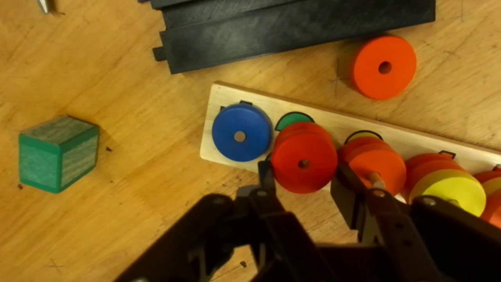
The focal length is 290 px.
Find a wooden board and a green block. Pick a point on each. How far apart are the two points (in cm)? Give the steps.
Wooden board: at (328, 123), depth ~ 18.4 cm
Green block: at (39, 163), depth ~ 17.9 cm
Gap across the image ~ 18.3 cm
Depth gap = 18.4 - 17.9 = 0.5 cm
Total distance = sqrt(gap across the image**2 + depth gap**2) = sqrt(18.3**2 + 0.5**2) = 18.3 cm
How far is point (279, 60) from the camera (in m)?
0.182
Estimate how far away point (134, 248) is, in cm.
25.2
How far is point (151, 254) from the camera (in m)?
0.089
